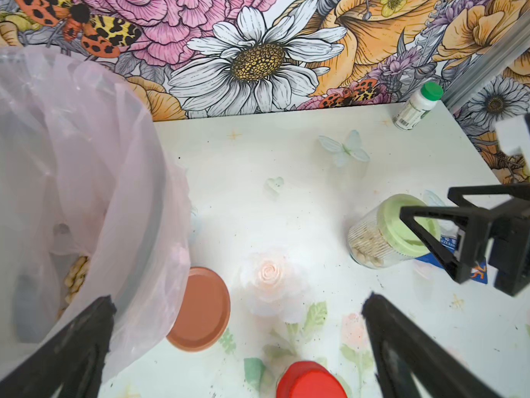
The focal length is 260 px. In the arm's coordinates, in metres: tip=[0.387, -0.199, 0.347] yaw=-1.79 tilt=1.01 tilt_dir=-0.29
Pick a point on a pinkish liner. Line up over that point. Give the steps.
Pinkish liner: pixel (2, 181)
Where the gripper would land: (221, 325)
Offset right in the picture ≈ -0.223 m
Offset up in the picture ≈ 0.114 m
Picture right, in the arm's axes = (cos(yaw), sin(yaw)) = (cos(-1.79), sin(-1.79)) = (-0.217, -0.976)
Picture up, in the arm's axes = (-sin(yaw), cos(yaw)) = (0.976, -0.217)
Move = offset right · picture right + offset up · picture up = -0.223 · (-0.217, -0.976) + 0.114 · (0.976, -0.217) = (0.160, 0.193) m
Goal = tip + move = (0.387, -0.199) + (0.160, 0.193) = (0.547, -0.006) m
Distance to move = √(0.160² + 0.193²) = 0.251 m
Lined up before the move (within 0.02 m)? 0.251 ≥ 0.02, so no
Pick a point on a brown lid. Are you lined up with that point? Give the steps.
Brown lid: pixel (199, 310)
Where the gripper would land: (221, 325)
Offset right in the picture ≈ -0.025 m
Offset up in the picture ≈ 0.014 m
Picture right, in the arm's axes = (cos(yaw), sin(yaw)) = (cos(-1.79), sin(-1.79)) = (-0.217, -0.976)
Picture up, in the arm's axes = (-sin(yaw), cos(yaw)) = (0.976, -0.217)
Move = offset right · picture right + offset up · picture up = -0.025 · (-0.217, -0.976) + 0.014 · (0.976, -0.217) = (0.019, 0.021) m
Goal = tip + move = (0.387, -0.199) + (0.019, 0.021) = (0.406, -0.178) m
Distance to move = √(0.019² + 0.021²) = 0.028 m
Lined up (within 0.02 m)? 0.028 ≥ 0.02, so no
